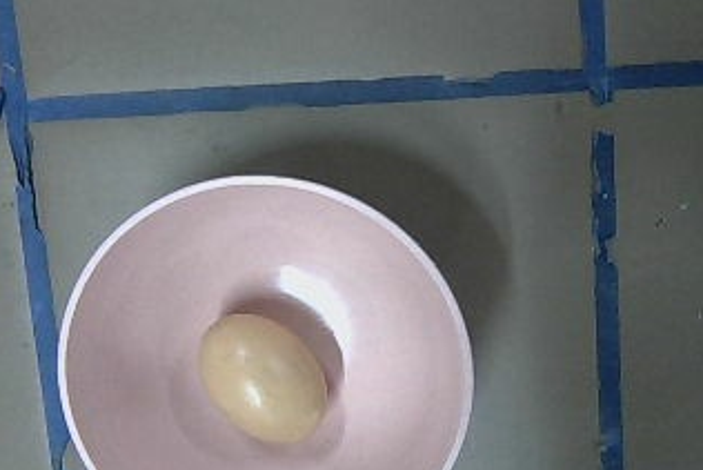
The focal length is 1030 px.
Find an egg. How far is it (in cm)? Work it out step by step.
Pixel: (263, 375)
Edges: (211, 326), (314, 429)
Size in pixels = sqrt((314 - 211)**2 + (429 - 326)**2) = 146 px
Real size ~ 5.8 cm
Distance from the camera = focal length * real size / size in pixels = 1030 * 5.8 / 146 = 40.9 cm
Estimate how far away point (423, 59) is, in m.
0.42
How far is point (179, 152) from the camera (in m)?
0.43
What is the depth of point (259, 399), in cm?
40.8
